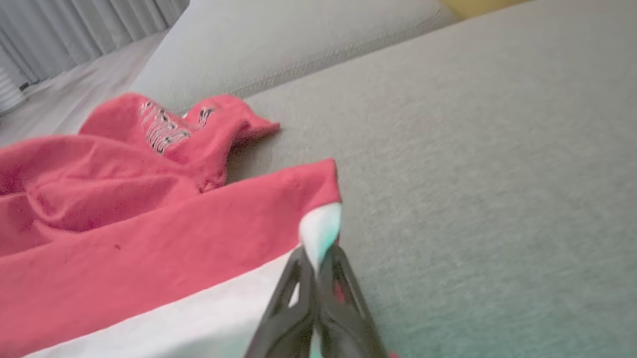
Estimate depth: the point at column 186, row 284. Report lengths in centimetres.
12.7cm or so.
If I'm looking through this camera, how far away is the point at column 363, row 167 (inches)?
Estimated at 8.2in.
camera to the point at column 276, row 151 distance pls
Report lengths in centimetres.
Its depth is about 25.0cm.
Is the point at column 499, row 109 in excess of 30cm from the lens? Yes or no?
No
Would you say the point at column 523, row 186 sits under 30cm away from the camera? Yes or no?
Yes
